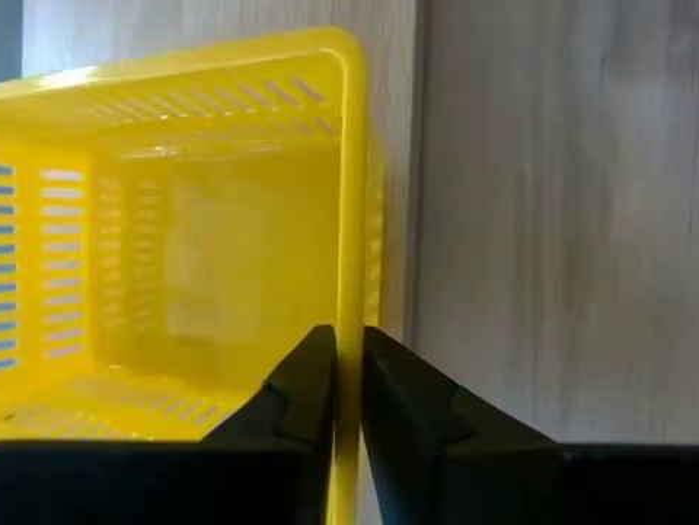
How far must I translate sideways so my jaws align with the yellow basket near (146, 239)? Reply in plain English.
It comes to 80 millimetres left.
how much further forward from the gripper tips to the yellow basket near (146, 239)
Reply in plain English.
That'd be 96 millimetres.
